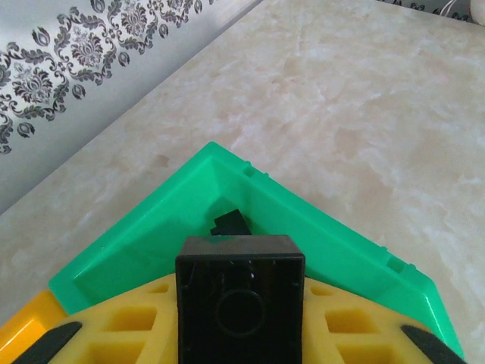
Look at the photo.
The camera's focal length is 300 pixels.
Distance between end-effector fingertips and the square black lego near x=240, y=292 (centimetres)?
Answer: 2.6 cm
